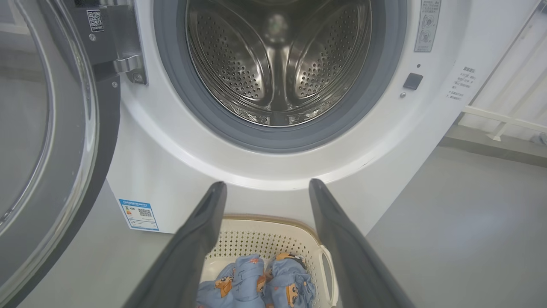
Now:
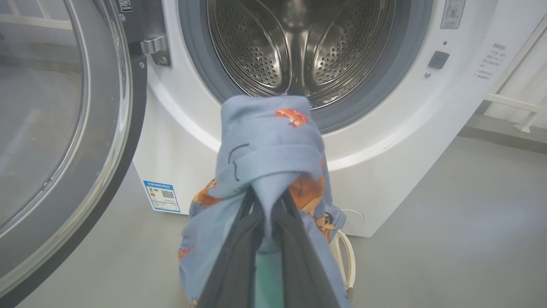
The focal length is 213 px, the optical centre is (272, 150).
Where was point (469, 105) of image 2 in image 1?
[442, 124]
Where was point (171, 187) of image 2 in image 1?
[148, 205]
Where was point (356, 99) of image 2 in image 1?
[335, 117]
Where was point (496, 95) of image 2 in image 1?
[469, 106]
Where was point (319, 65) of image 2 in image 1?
[301, 79]
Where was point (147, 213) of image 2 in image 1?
[123, 232]
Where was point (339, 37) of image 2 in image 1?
[320, 52]
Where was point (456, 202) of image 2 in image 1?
[435, 211]
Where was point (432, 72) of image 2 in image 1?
[407, 93]
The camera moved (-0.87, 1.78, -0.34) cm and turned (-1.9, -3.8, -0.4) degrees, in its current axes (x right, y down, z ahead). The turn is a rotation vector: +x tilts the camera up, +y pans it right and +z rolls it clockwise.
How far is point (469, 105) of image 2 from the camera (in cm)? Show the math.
Match in image 1: (442, 124)
Lens distortion: too large to triangulate
Estimated depth ≈ 31.2 cm
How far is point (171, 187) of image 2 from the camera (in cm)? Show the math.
Match in image 1: (148, 205)
Lens distortion: small
With the camera's turn undone = (148, 205) rotated by (1.9, 3.8, 0.4) degrees = (167, 195)
Disparity in y = 195 - 187 = 8 px, too small to triangulate
Estimated depth ≈ 46.3 cm
